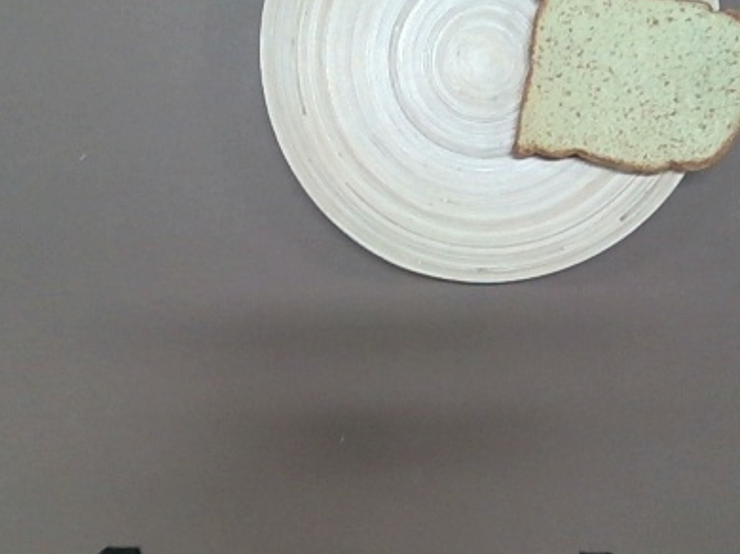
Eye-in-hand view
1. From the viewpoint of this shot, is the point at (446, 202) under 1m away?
Yes.
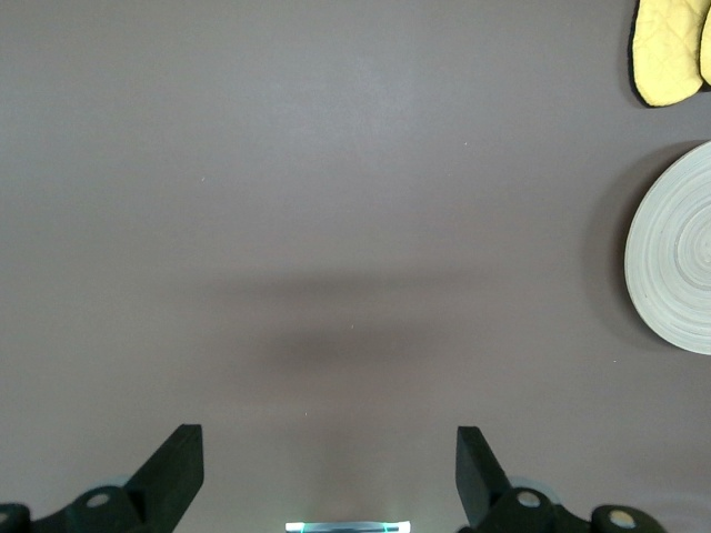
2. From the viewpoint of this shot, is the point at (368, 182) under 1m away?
Yes.
